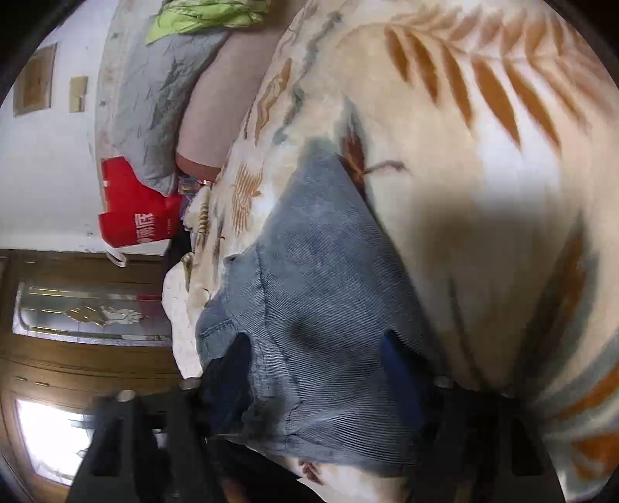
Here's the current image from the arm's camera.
The distance between the lens and the pants seen at (320, 310) is 13.8 centimetres.
The straight-line distance between the pants seen at (320, 310) and point (409, 301) is 5.8 centimetres.
The camera sees point (409, 301) at a depth of 9.4 centimetres.
The distance of point (491, 250) from point (299, 410) is about 15.1 centimetres.
Looking through the camera, point (491, 250) is about 6.4 centimetres away.
The z-distance from the camera to point (269, 295) is 17.9 centimetres.
Point (132, 321) lies at roughly 108.8 centimetres from the camera.
